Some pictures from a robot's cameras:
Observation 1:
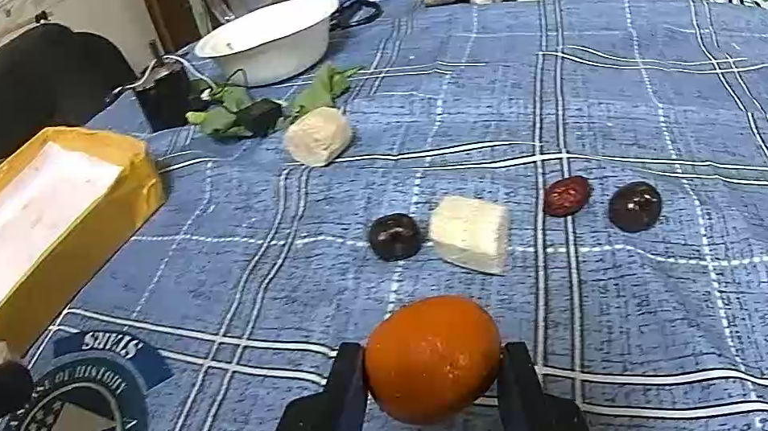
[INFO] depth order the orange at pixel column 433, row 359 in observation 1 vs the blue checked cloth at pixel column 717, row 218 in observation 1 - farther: the blue checked cloth
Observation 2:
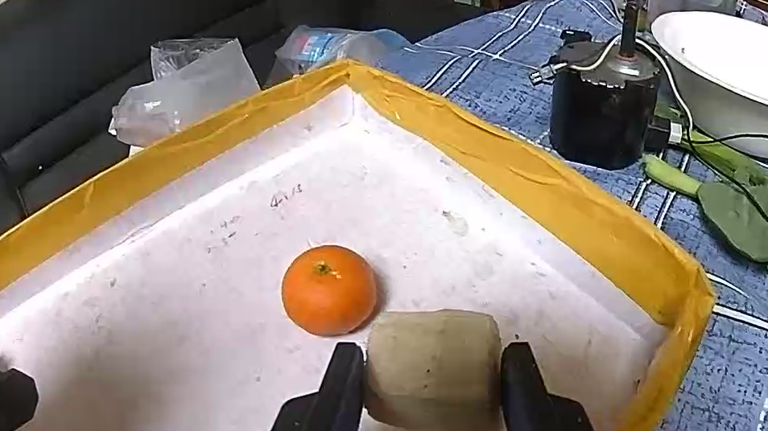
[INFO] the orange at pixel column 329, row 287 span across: 3.8 cm
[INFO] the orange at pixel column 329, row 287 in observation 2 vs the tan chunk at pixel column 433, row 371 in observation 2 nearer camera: the tan chunk
